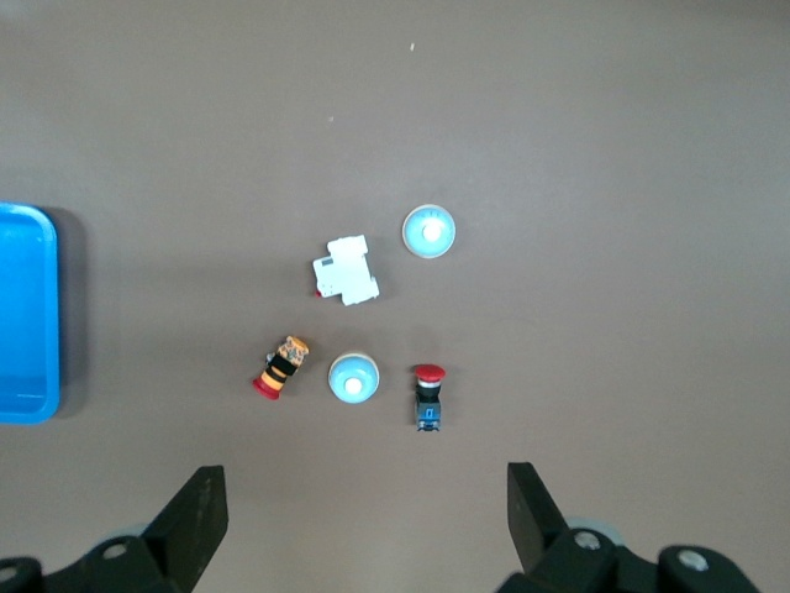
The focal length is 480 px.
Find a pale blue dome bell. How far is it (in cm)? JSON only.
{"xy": [428, 227], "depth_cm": 55.5}
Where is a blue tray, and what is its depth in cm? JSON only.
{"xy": [29, 240], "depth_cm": 56.9}
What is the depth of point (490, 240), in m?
0.599
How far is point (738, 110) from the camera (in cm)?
58.8
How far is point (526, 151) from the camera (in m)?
0.585
